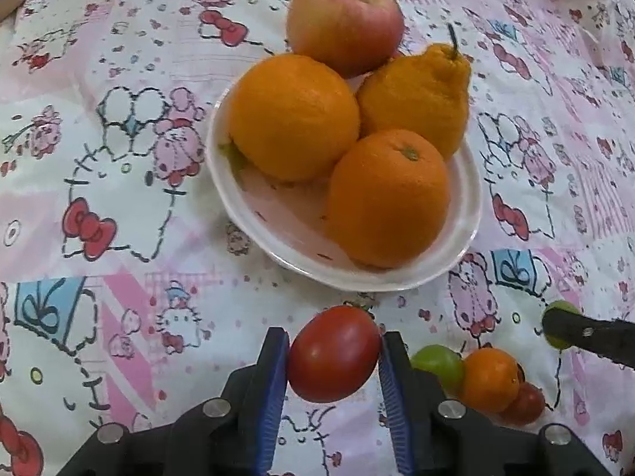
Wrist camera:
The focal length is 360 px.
For the white plate at (279, 216) to get to the green fruit at (435, 358), it must be dragged across the image to the right.
To place the red tomato at (335, 353) at the green fruit at (435, 358), the robot would have to move it horizontally to the right in the image.
Pushing the red tomato at (335, 353) to the green fruit at (435, 358) moves it, in depth from the camera, farther
The red apple is the target; the vertical direction the white plate at (279, 216) needs to travel in the image is up.
the red tomato at (335, 353) is the destination; in depth from the camera, the white plate at (279, 216) goes closer
In image terms, the vertical direction the white plate at (279, 216) must move to reach the red tomato at (335, 353) is down.
